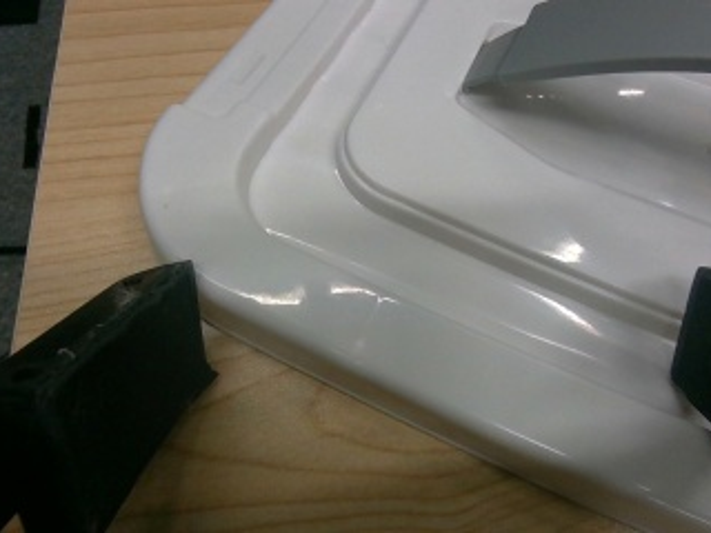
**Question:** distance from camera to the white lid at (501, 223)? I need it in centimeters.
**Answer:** Approx. 10.9 cm

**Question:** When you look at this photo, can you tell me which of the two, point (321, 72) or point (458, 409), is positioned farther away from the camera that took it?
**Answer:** Point (321, 72)

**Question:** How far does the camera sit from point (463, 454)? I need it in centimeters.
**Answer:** Approx. 9.5 cm

